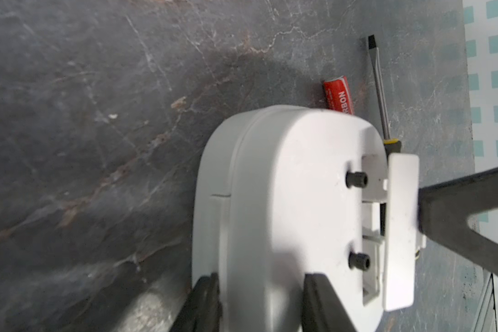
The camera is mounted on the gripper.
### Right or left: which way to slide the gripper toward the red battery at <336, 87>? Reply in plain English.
Relative to my fingers, the red battery at <336, 87> is on my right.

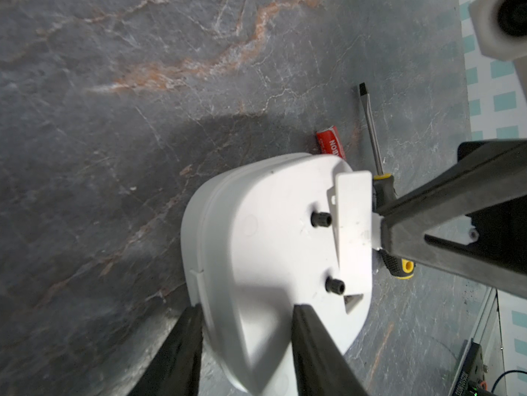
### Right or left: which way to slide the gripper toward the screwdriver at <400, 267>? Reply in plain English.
Relative to my fingers, the screwdriver at <400, 267> is on my right.

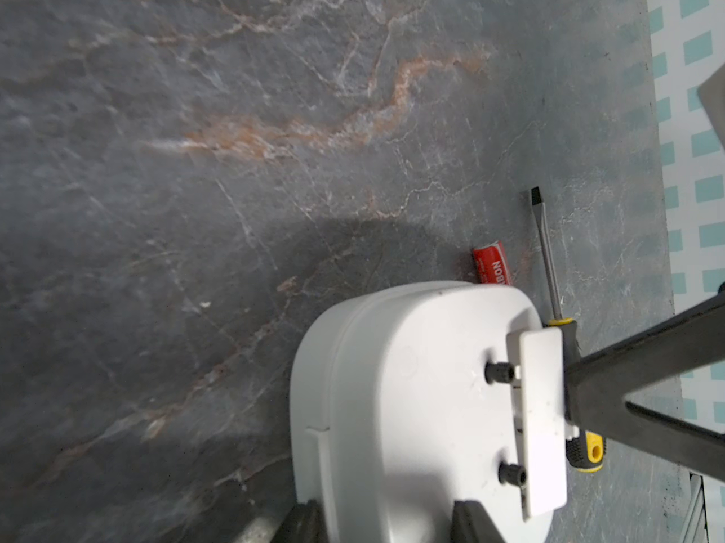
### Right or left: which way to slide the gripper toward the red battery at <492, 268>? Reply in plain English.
Relative to my fingers, the red battery at <492, 268> is on my right.

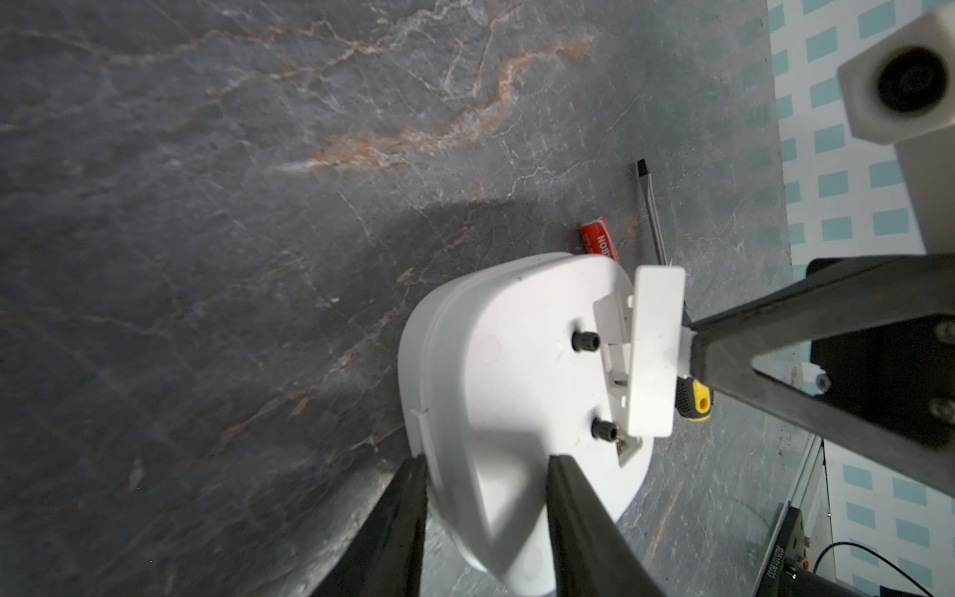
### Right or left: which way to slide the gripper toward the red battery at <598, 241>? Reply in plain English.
Relative to my fingers, the red battery at <598, 241> is on my right.

